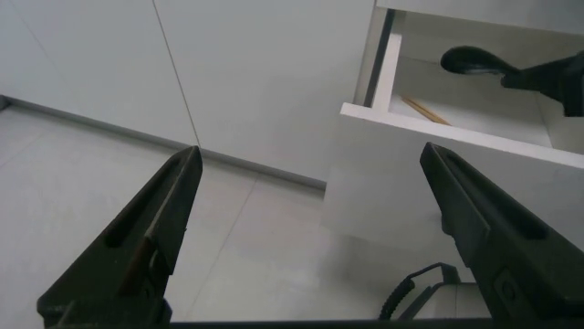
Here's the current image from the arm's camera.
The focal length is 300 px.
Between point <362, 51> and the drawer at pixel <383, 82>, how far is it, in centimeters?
15 centimeters
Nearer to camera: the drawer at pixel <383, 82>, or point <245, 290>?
The drawer at pixel <383, 82>
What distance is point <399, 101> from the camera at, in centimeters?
58 centimeters
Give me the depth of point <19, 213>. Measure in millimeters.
827 millimeters
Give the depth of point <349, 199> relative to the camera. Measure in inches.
15 inches
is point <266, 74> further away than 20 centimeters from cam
Yes
